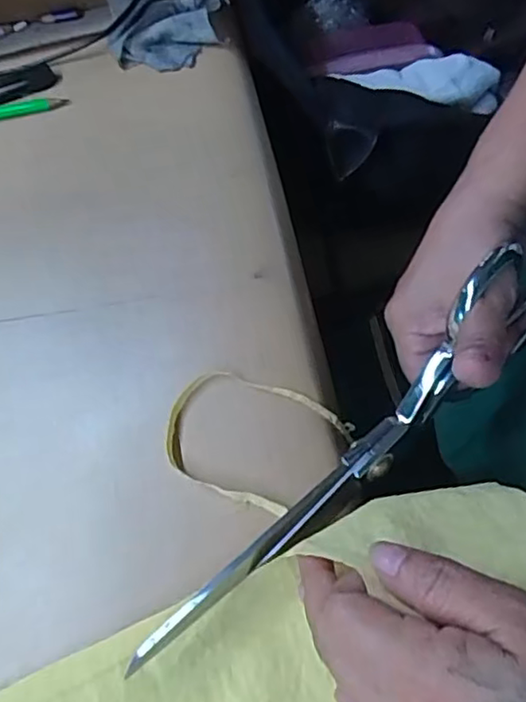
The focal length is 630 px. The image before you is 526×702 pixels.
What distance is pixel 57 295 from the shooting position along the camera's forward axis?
0.358 metres

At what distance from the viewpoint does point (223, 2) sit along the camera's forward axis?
433 mm

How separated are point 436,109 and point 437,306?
22.6cm

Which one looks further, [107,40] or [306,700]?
[107,40]

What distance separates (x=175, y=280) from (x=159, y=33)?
191 mm

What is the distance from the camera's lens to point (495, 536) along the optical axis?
0.796ft

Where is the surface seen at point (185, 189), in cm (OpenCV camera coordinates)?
(-4.7, -10.0, 37.7)

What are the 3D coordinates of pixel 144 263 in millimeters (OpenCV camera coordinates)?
(-67, -51, 359)

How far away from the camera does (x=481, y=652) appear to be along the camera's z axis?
0.190m

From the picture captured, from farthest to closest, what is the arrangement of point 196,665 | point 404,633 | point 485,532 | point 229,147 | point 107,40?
point 107,40 → point 229,147 → point 196,665 → point 485,532 → point 404,633

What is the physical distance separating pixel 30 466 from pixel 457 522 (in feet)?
0.653

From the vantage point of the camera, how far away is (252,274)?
13.45 inches

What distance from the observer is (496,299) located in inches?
10.06

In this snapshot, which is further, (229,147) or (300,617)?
(229,147)

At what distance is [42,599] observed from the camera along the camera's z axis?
293 mm

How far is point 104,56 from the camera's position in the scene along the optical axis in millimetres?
427

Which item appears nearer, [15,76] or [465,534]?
[465,534]

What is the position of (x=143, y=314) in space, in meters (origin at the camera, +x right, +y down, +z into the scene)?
(-0.064, -0.021, 0.344)

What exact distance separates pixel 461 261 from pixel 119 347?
18.0cm

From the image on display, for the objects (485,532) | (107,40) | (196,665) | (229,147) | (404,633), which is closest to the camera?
(404,633)

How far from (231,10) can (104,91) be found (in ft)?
0.370

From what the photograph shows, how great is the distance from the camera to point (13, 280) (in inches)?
14.45

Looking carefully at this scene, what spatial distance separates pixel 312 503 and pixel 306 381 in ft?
0.217
